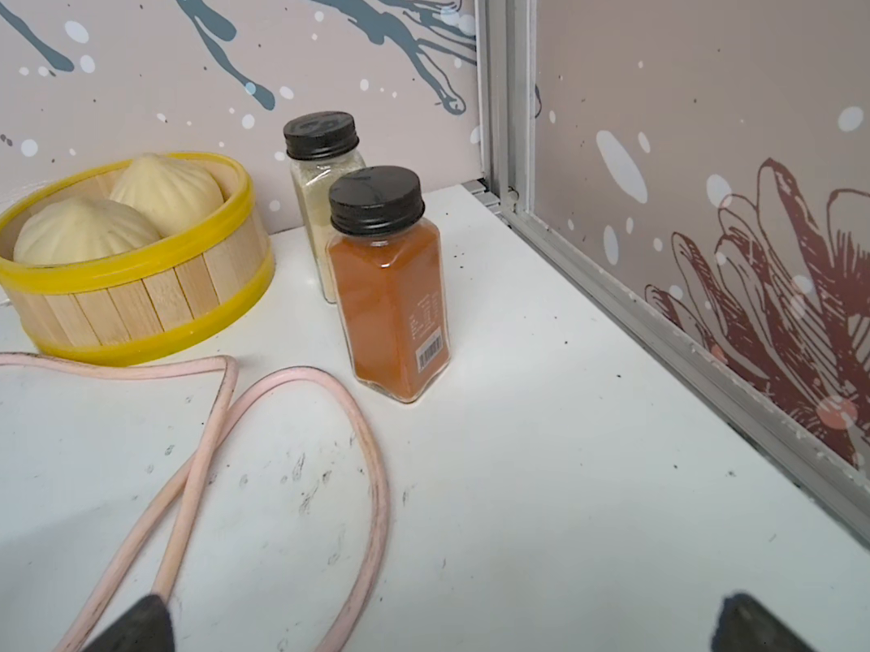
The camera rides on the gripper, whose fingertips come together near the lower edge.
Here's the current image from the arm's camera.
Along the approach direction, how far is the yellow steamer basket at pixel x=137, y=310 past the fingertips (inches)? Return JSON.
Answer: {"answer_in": 8.6}
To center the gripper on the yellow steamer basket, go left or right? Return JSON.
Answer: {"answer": "left"}
